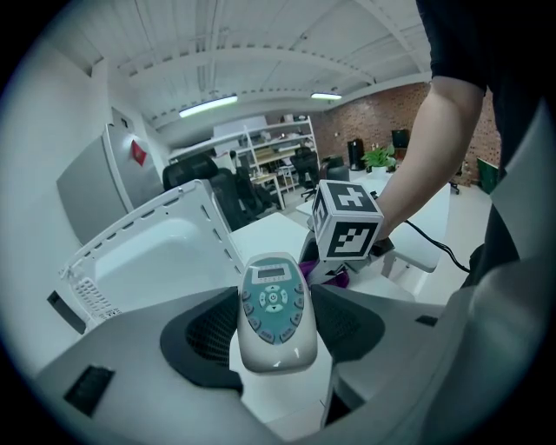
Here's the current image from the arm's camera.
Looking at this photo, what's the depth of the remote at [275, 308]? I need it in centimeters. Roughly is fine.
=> 8 cm
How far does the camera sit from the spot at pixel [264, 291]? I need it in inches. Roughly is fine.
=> 3 in
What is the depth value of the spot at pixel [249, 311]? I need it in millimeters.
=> 77 mm
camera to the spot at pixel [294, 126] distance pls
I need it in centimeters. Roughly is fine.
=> 344 cm
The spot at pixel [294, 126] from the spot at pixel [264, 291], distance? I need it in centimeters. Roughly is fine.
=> 447 cm
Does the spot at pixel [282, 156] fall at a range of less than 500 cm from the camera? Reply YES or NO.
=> YES
